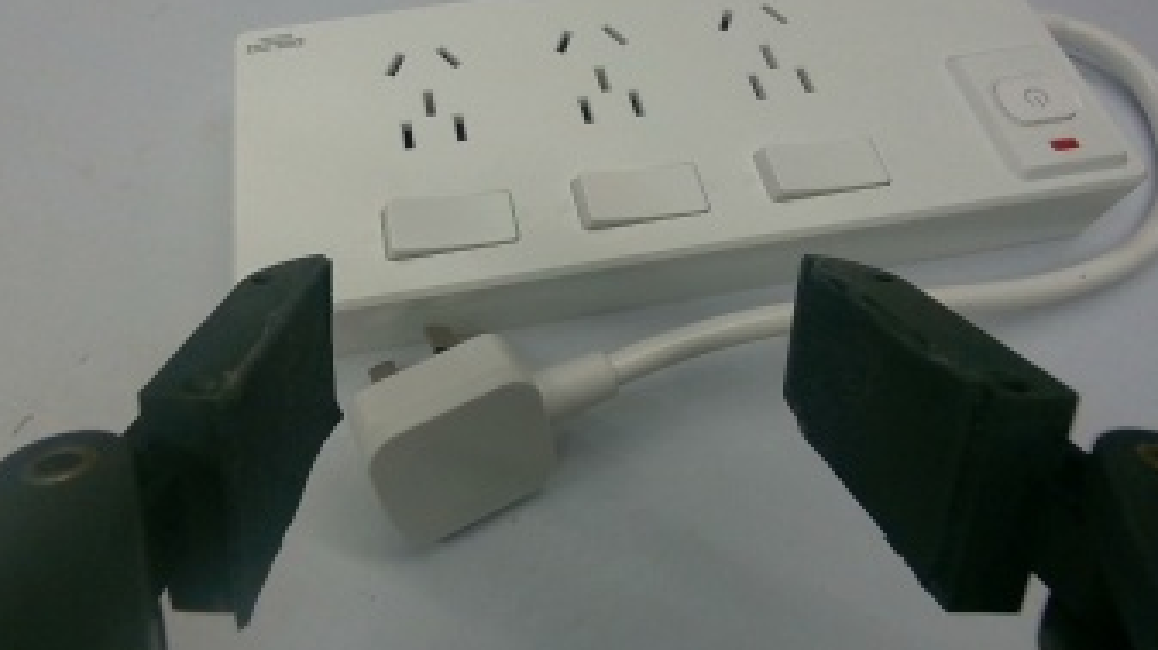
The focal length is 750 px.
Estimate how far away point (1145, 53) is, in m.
0.22
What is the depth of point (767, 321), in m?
0.16
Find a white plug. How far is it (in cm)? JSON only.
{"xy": [455, 431], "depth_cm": 13.8}
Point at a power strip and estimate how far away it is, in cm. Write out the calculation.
Position in the image: (661, 122)
Edges: (235, 201), (1085, 80)
Apparent size = sqrt((1085 - 235)^2 + (201 - 80)^2) = 859 px
Actual size ≈ 20.8 cm
Distance from the camera = focal length * actual size / apparent size = 750 * 20.8 / 859 = 18.2 cm
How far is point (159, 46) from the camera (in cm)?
23.0
